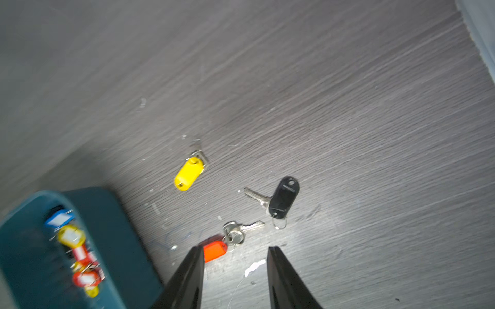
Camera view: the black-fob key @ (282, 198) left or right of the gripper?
Right.

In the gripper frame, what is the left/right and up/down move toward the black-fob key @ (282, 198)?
4.7 cm right; 4.6 cm down.

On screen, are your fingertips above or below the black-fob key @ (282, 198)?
Below.

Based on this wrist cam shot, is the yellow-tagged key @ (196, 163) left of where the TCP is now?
Yes.

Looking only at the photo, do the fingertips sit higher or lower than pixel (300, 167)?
Lower.

